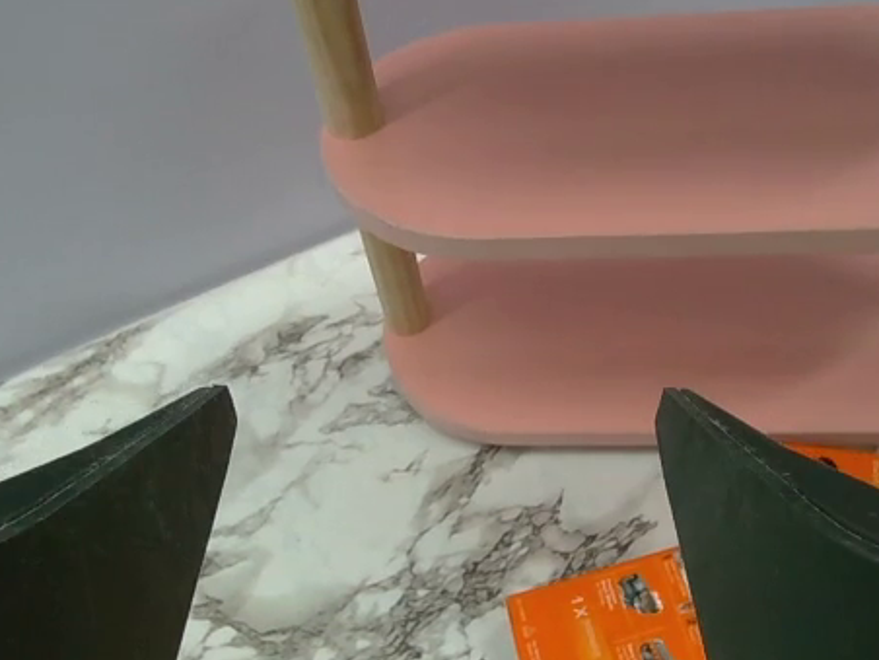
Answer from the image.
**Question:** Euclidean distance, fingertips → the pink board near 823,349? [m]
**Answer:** Looks like 0.398 metres.

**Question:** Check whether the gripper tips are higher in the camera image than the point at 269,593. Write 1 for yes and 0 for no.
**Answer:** 1.

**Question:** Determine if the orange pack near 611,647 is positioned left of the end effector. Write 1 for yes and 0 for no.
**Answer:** 0

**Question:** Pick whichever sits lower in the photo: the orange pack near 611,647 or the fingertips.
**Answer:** In the photo, the orange pack near 611,647 appears lower than the fingertips.

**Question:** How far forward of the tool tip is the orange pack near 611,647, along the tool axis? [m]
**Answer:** About 0.029 metres.

